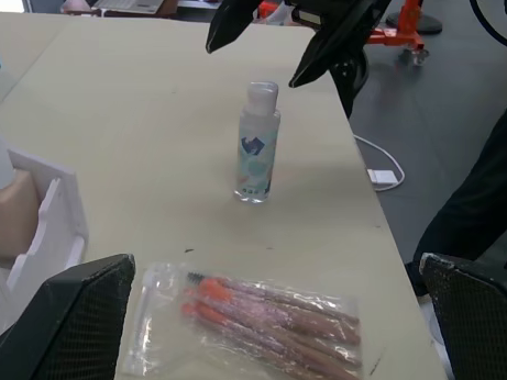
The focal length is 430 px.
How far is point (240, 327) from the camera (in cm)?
27.9
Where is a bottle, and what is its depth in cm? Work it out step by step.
Pixel: (260, 119)
Edge pixels: (239, 140), (275, 144)
Size in the image = sqrt((275 - 239)^2 + (144 - 140)^2) = 36 px
Actual size ≈ 2.8 cm
Distance from the camera = focal length * actual size / size in the image = 430 * 2.8 / 36 = 33.4 cm
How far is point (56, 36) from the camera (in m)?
0.628
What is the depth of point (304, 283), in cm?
30.7
